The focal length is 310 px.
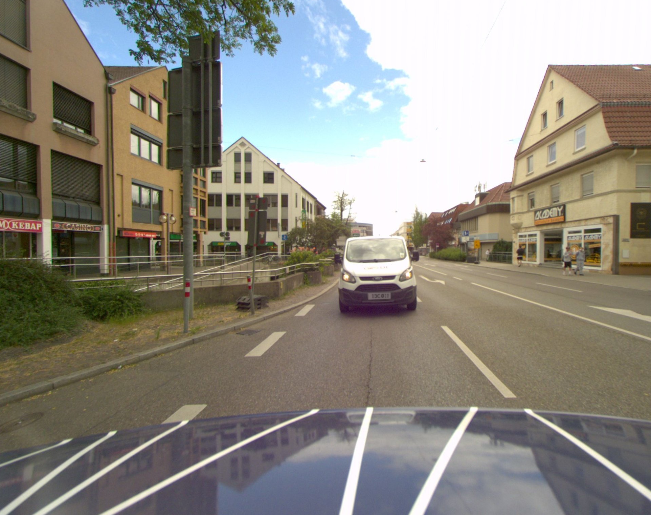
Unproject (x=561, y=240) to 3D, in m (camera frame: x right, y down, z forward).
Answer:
(19.24, -1.36, 22.32)

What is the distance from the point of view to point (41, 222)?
16535 mm

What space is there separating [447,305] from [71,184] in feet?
72.3

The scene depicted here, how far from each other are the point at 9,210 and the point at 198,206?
43.1ft

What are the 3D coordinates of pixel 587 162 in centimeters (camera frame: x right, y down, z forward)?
(1614, -585, 1661)

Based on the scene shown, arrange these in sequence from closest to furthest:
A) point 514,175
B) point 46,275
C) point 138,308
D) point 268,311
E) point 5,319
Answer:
point 5,319 < point 46,275 < point 138,308 < point 268,311 < point 514,175

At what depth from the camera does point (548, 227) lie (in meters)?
21.4

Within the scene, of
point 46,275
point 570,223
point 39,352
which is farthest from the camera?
point 570,223

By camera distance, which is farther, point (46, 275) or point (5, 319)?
point (46, 275)

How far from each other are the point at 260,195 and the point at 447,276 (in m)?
33.0

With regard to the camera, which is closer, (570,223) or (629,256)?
(629,256)

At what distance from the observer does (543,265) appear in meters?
22.4

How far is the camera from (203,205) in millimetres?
29053

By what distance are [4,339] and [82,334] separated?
1144 mm

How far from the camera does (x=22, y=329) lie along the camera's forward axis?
228 inches

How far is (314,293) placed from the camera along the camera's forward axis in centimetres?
1208

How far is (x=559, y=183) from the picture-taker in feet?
66.0

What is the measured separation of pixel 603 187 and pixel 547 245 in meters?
9.68

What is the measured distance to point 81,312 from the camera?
717 centimetres

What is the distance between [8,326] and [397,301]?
6.78 m

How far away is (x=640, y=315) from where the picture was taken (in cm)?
632

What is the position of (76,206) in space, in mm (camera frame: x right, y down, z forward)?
(-12683, -2693, 18301)

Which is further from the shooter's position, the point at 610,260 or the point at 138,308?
the point at 610,260
